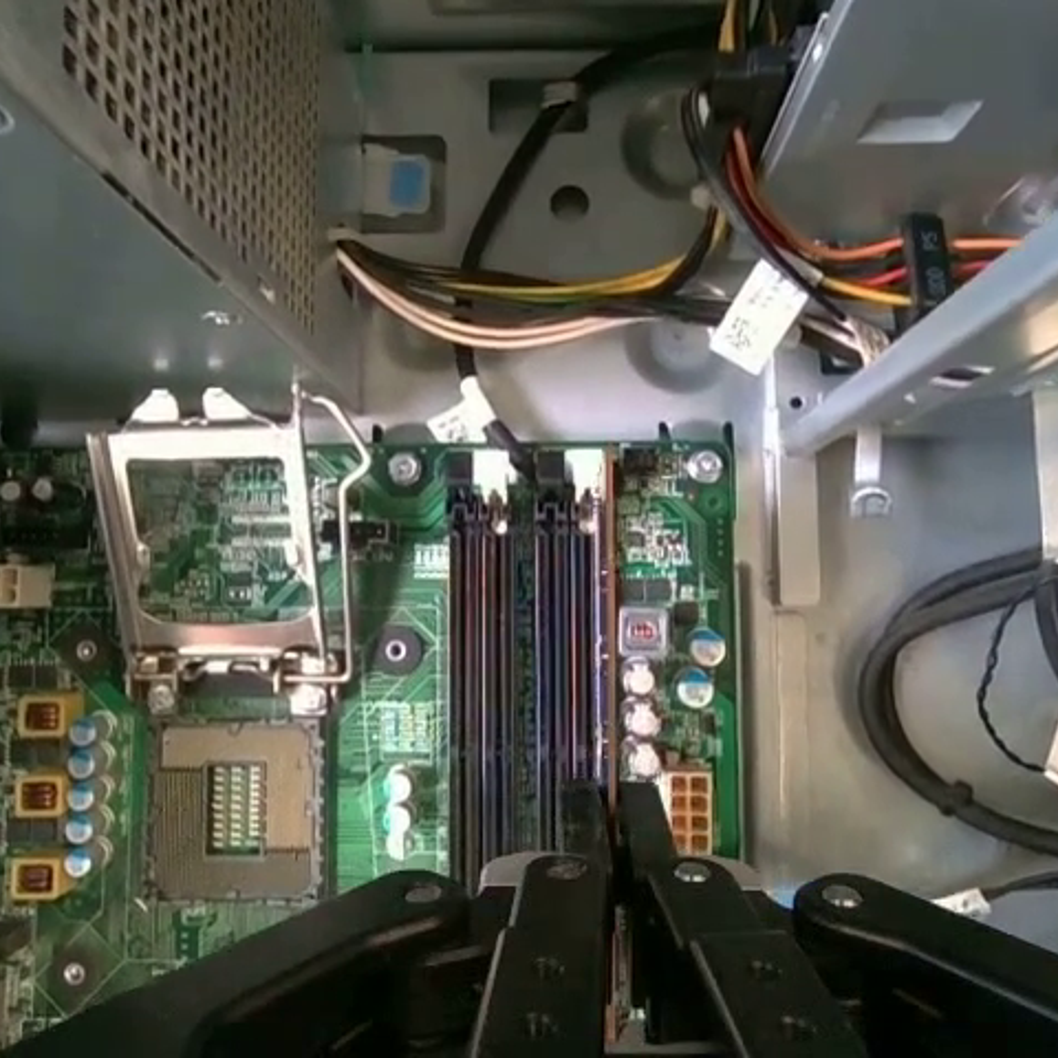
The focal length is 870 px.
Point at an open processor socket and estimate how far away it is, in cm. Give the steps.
Location: (241, 807)
Endpoints: (234, 726), (234, 898)
Span in pixels = 898 - 726 = 172 px
Actual span ~ 4.0 cm
Distance = focal length * actual span / span in pixels = 870 * 4.0 / 172 = 20.2 cm
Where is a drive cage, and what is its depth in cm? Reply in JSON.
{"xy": [1012, 133], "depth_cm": 16.0}
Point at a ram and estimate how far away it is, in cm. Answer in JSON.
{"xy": [611, 620], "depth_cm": 20.1}
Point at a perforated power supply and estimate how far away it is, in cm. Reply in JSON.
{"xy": [87, 199], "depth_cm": 10.4}
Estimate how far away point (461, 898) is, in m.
0.107
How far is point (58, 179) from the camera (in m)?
0.099
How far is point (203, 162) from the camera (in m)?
0.127
